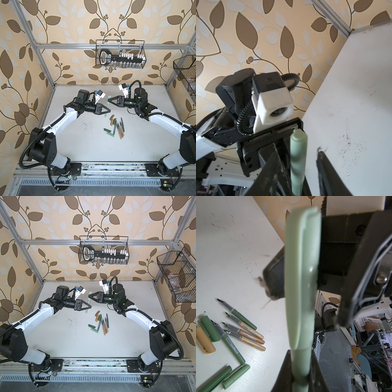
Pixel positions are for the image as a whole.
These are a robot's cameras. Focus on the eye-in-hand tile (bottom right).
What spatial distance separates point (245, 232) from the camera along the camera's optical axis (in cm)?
43.5

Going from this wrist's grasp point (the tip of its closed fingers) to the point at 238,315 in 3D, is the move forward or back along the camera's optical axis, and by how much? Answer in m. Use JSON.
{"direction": "forward", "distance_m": 0.206}

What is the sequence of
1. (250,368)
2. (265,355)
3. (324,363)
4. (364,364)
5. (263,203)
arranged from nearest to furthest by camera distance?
(250,368), (265,355), (324,363), (263,203), (364,364)

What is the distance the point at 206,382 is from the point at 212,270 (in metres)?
0.23

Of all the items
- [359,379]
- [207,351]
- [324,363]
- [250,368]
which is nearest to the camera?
[207,351]

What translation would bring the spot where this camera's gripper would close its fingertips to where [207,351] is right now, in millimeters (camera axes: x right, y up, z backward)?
(-181, -59, -140)

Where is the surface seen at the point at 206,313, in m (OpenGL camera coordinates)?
(-0.196, -0.042, -0.258)

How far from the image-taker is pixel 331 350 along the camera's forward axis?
622 mm

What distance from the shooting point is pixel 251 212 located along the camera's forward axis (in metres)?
0.51

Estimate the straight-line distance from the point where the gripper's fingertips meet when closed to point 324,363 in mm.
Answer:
532

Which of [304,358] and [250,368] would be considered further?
[250,368]

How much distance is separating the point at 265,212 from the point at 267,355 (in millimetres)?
685

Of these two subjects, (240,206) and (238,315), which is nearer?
(238,315)

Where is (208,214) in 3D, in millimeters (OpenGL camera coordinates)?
(-256, 222, -344)

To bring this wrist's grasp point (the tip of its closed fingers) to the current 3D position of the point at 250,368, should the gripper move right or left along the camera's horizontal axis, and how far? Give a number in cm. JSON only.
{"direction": "left", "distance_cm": 11.5}

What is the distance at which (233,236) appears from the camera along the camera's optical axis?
1.262 feet

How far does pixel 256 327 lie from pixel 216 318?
10.1 cm

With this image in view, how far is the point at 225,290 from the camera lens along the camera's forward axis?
0.31 meters

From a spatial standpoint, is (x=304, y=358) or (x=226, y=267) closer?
(x=304, y=358)

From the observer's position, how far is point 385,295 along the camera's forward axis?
0.336 ft

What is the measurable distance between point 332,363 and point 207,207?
31.82 inches

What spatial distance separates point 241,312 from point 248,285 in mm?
88

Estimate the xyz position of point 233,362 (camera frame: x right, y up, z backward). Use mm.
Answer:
(-139, -149, -263)

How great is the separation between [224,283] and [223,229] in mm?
182

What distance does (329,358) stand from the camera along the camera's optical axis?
1.892ft

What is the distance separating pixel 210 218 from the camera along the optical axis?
0.35 meters

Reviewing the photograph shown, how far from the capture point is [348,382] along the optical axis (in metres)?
0.65
